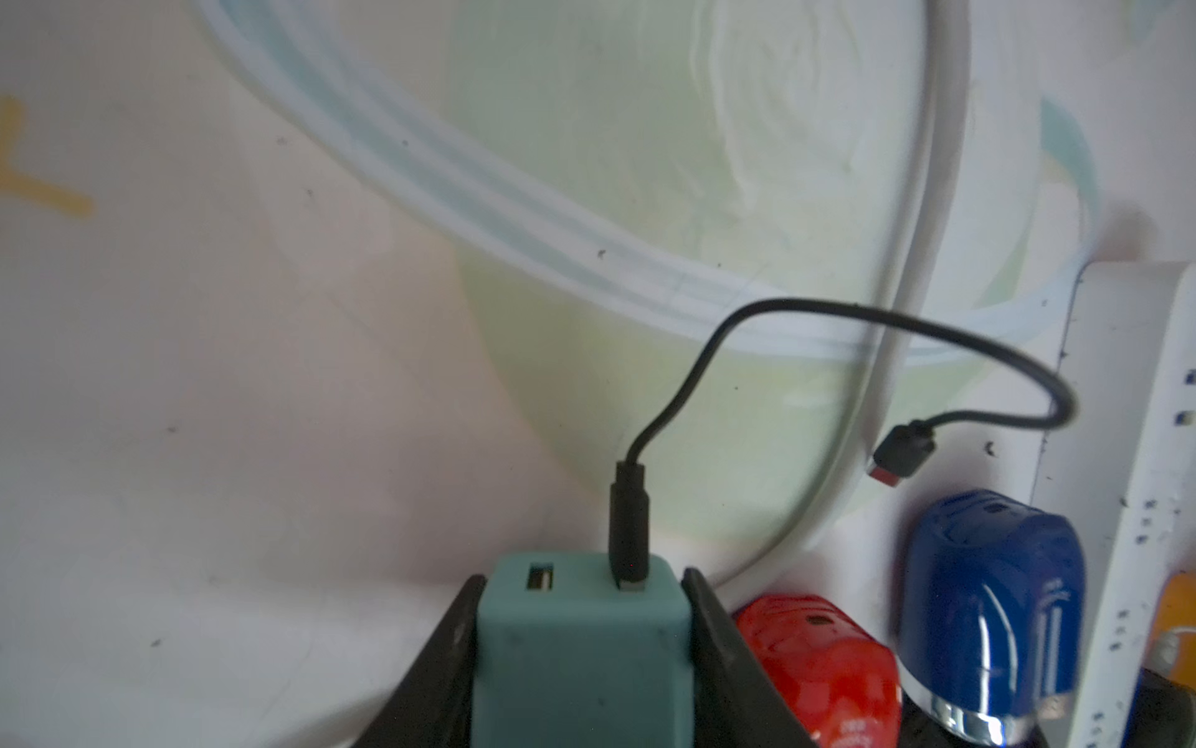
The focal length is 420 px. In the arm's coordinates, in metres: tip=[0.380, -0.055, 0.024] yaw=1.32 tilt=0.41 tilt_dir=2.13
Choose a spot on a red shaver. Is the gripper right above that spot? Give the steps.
Red shaver: at (822, 660)
Where the gripper would land: (585, 599)
Error right in the picture ≈ 0.062 m
Error up in the picture ≈ -0.025 m
Picture right, in the arm's axes = (cos(yaw), sin(yaw)) = (cos(1.32), sin(1.32)) = (0.248, 0.969)
Picture up, in the arm's axes = (-sin(yaw), cos(yaw)) = (-0.969, 0.248)
Move = error right * picture right + error up * picture up = 0.062 * (0.248, 0.969) + (-0.025) * (-0.969, 0.248) = (0.040, 0.054) m
Target = tip + move = (0.380, -0.055) + (0.040, 0.054) = (0.420, -0.001) m
Length of the move = sqrt(0.040^2 + 0.054^2) = 0.067 m
Lined up (within 0.02 m)? 0.067 >= 0.02, so no
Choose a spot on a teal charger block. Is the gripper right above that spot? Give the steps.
Teal charger block: at (582, 647)
Where the gripper would land: (585, 599)
Error right in the picture ≈ -0.007 m
Error up in the picture ≈ 0.007 m (measured in the arm's xy plane; from this camera angle, the point appears below the landing spot)
Picture right, in the arm's axes = (cos(yaw), sin(yaw)) = (cos(1.32), sin(1.32)) = (0.248, 0.969)
Picture up, in the arm's axes = (-sin(yaw), cos(yaw)) = (-0.969, 0.248)
Move = error right * picture right + error up * picture up = -0.007 * (0.248, 0.969) + 0.007 * (-0.969, 0.248) = (-0.009, -0.005) m
Target = tip + move = (0.380, -0.055) + (-0.009, -0.005) = (0.371, -0.060) m
Length of the move = sqrt((-0.009)^2 + (-0.005)^2) = 0.010 m
Lined up (within 0.02 m)? 0.010 < 0.02, so yes
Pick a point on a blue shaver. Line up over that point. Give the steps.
Blue shaver: at (990, 609)
Where the gripper would land: (585, 599)
Error right in the picture ≈ 0.124 m
Error up in the picture ≈ -0.026 m
Picture right, in the arm's axes = (cos(yaw), sin(yaw)) = (cos(1.32), sin(1.32)) = (0.248, 0.969)
Picture up, in the arm's axes = (-sin(yaw), cos(yaw)) = (-0.969, 0.248)
Move = error right * picture right + error up * picture up = 0.124 * (0.248, 0.969) + (-0.026) * (-0.969, 0.248) = (0.056, 0.114) m
Target = tip + move = (0.380, -0.055) + (0.056, 0.114) = (0.436, 0.059) m
Length of the move = sqrt(0.056^2 + 0.114^2) = 0.127 m
Lined up already (within 0.02 m)? 0.127 >= 0.02, so no
